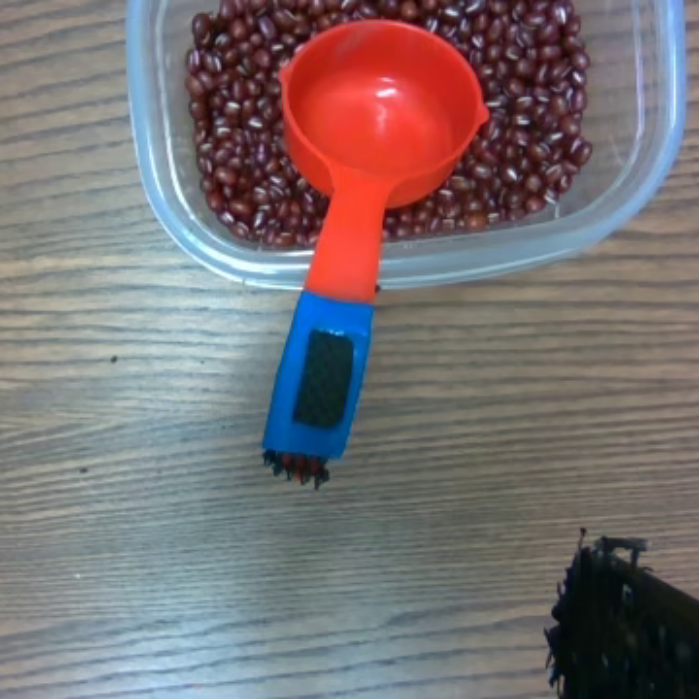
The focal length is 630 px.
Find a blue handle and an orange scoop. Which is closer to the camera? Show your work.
Blue handle: pixel (307, 424), depth ≈ 17.0 cm
Orange scoop: pixel (385, 105), depth ≈ 22.6 cm
Compare the depths: 17.0 < 22.6
Closer to the camera: blue handle
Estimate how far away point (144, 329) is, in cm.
26.8
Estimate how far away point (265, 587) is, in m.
0.28
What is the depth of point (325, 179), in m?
0.20
